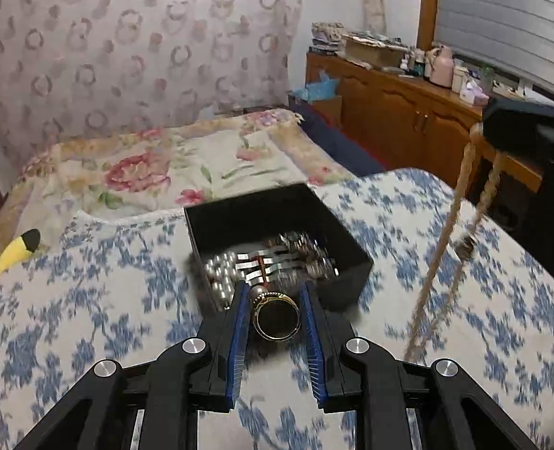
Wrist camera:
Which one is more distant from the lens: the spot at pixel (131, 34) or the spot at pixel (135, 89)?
The spot at pixel (135, 89)

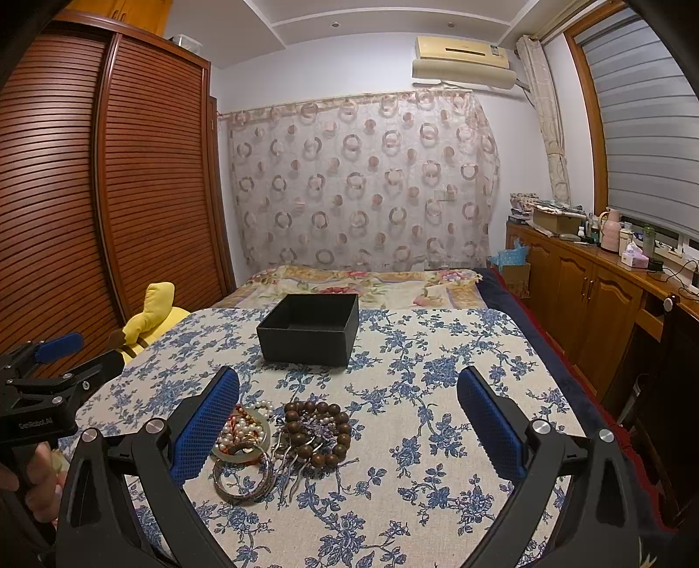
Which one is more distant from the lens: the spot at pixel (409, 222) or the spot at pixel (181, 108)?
The spot at pixel (409, 222)

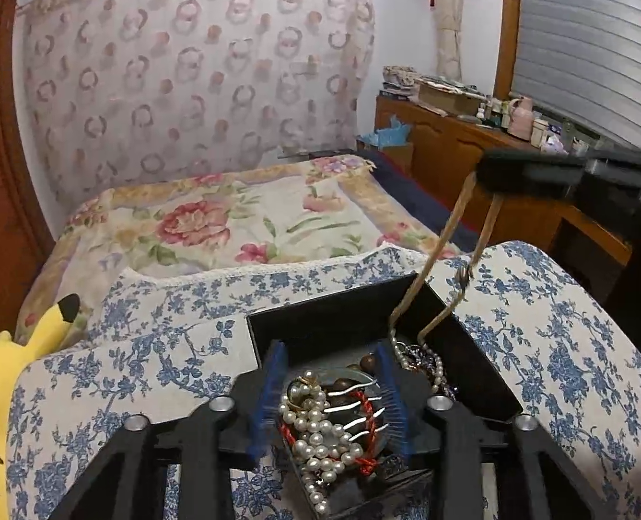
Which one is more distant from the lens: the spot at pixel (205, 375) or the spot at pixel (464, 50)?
The spot at pixel (464, 50)

